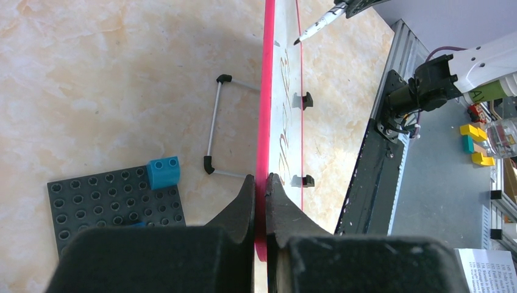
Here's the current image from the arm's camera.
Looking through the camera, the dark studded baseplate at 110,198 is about 29 cm away.
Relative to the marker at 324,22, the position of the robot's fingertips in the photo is lower.
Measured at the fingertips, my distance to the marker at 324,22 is 17 cm.
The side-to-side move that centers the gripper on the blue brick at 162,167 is 11 cm to the left.
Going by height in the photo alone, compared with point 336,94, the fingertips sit lower.
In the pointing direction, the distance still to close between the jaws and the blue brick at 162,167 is 9 cm.
